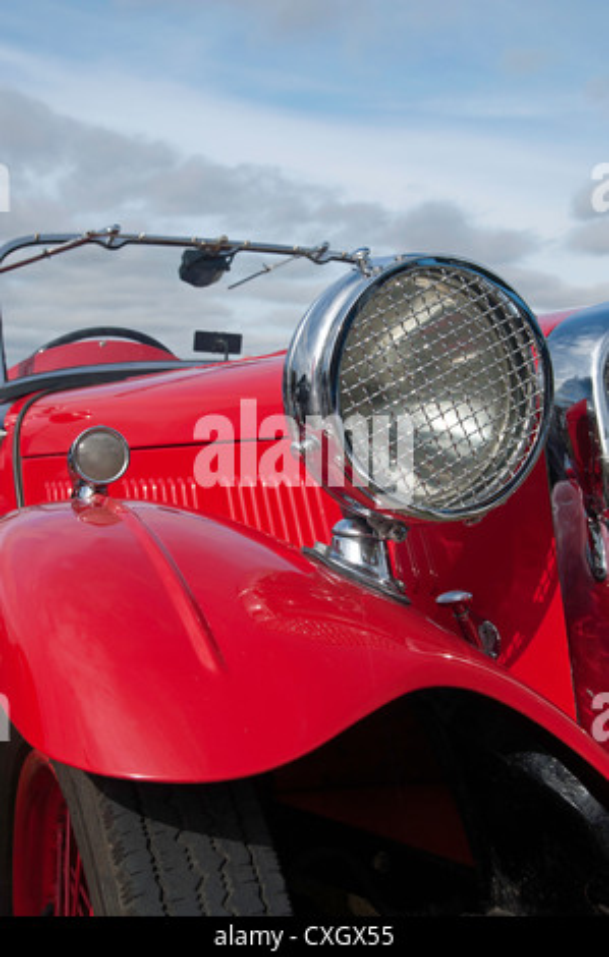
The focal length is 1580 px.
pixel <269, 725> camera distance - 1242 mm
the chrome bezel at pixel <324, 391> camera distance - 1443 mm
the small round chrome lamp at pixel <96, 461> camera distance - 1689 mm
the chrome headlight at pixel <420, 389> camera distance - 1505 mm
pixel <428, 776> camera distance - 1606 mm
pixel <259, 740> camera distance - 1232 mm
